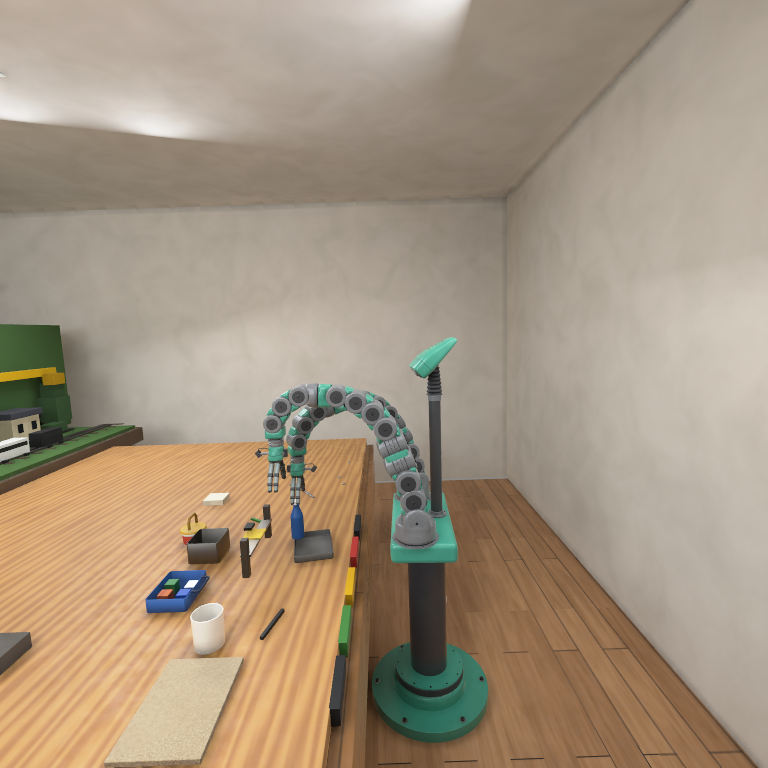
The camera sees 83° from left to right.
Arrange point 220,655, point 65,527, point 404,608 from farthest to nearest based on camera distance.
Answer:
point 404,608 > point 65,527 > point 220,655

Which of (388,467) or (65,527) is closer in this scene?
(388,467)

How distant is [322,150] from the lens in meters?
3.266

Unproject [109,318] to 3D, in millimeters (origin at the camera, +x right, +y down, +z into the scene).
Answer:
(-2965, -708, 4688)

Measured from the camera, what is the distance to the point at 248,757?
0.956 m

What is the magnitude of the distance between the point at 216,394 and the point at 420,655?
3.658m

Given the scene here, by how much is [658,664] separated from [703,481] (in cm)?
100.7

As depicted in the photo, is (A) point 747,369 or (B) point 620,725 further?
(B) point 620,725

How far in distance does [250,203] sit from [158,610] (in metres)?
4.079

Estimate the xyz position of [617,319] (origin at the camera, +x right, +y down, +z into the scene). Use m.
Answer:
(1.353, -0.374, 2.515)

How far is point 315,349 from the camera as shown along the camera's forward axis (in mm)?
4744

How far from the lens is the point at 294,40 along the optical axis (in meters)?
2.035

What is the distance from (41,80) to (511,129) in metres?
2.794

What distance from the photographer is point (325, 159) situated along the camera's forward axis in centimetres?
343.6

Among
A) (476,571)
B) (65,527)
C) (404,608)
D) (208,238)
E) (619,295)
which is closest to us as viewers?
(65,527)

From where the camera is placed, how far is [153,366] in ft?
15.595

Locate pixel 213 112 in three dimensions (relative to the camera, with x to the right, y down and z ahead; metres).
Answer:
(-1.046, -1.665, 2.662)

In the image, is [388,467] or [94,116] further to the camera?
[94,116]

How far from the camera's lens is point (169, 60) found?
7.058ft

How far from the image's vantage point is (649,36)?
209.0 centimetres

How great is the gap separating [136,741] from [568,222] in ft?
11.360

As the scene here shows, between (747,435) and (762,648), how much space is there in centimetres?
78.6

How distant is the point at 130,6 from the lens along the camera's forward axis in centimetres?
179.5
